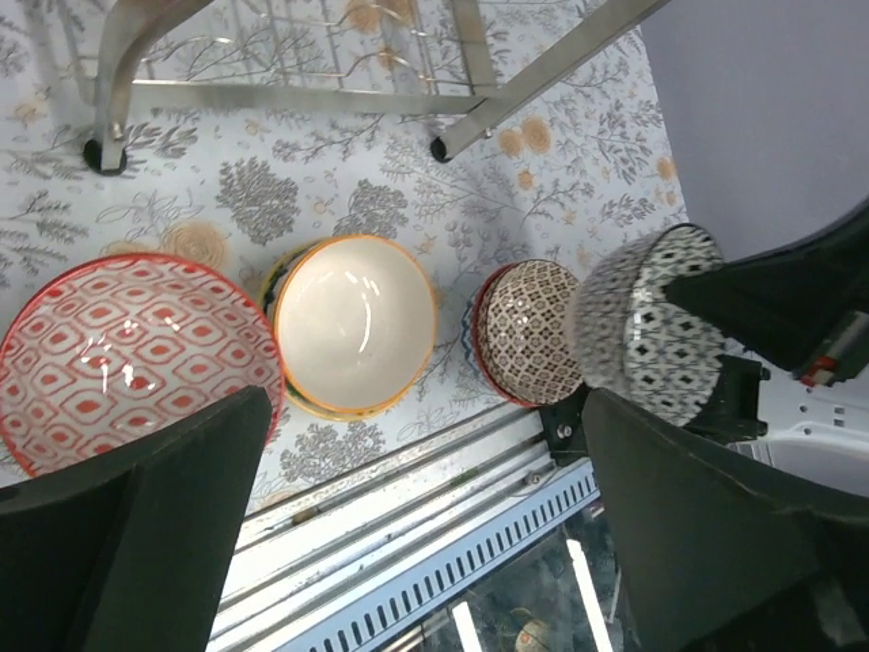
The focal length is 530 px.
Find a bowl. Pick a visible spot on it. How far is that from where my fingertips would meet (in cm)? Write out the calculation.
Where the fingertips would meet: pixel (423, 399), depth ≈ 14.9 cm
Bowl: pixel (355, 313), depth ≈ 36.4 cm
Forward = object depth - fingertip depth = 36.4 - 14.9 = 21.5 cm
Right of the fingertips ≈ -5.3 cm
Down from the fingertips ≈ -3.3 cm
Distance = √(forward² + right² + down²) = √(21.5² + (-5.3)² + (-3.3)²) = 22.4 cm
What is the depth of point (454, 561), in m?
0.435
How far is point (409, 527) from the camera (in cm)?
41.7
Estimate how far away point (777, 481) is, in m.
0.083
